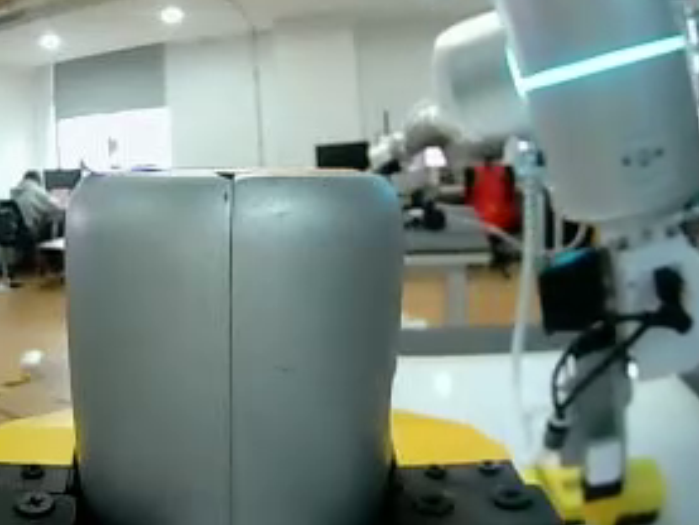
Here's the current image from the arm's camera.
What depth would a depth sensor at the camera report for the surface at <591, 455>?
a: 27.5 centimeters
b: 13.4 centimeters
a: 27.5 centimeters

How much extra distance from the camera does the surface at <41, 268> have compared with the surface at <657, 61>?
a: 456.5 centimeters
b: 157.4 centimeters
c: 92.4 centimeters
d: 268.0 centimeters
a: 456.5 centimeters

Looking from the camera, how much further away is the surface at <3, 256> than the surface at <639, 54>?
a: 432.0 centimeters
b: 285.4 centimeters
a: 432.0 centimeters

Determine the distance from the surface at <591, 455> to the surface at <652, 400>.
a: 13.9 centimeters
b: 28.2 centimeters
b: 28.2 centimeters

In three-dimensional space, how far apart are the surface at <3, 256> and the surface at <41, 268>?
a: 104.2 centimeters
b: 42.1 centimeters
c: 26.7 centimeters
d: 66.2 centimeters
b: 42.1 centimeters

